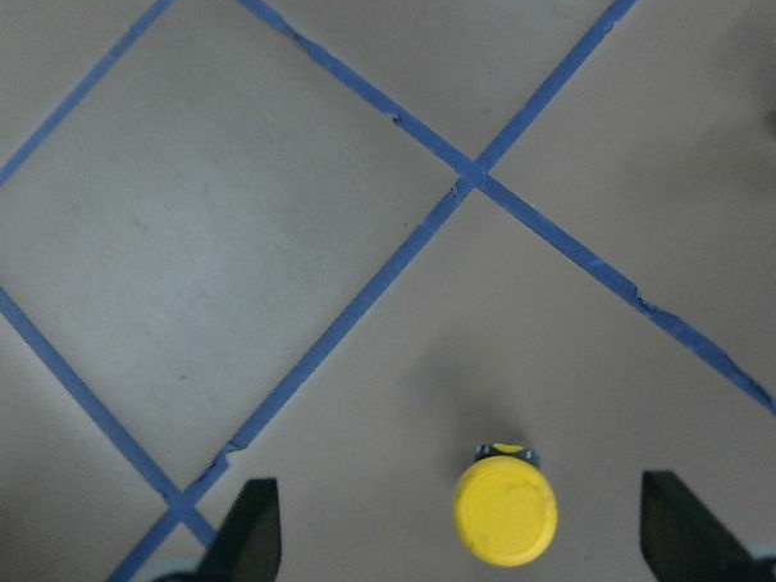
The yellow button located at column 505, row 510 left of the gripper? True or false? false
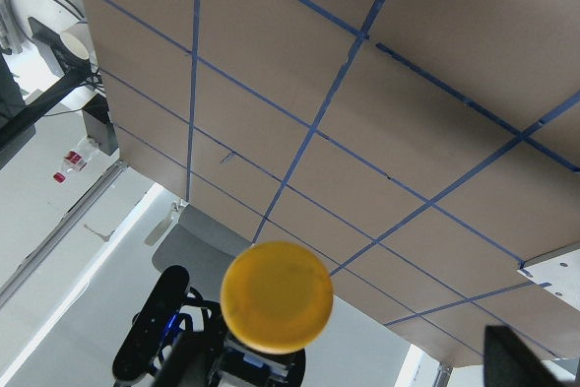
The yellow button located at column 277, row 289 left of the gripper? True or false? true
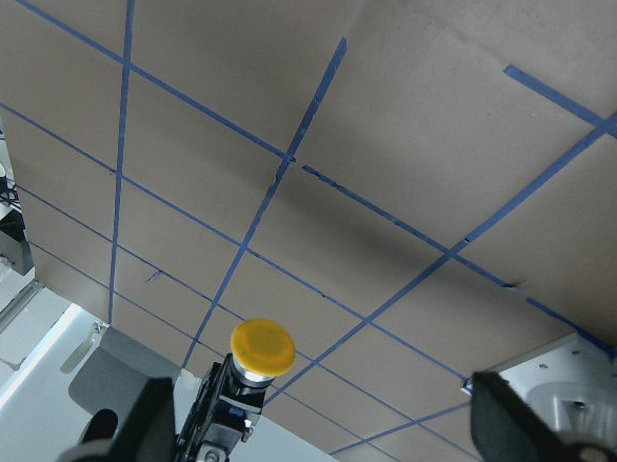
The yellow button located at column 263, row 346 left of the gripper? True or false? true
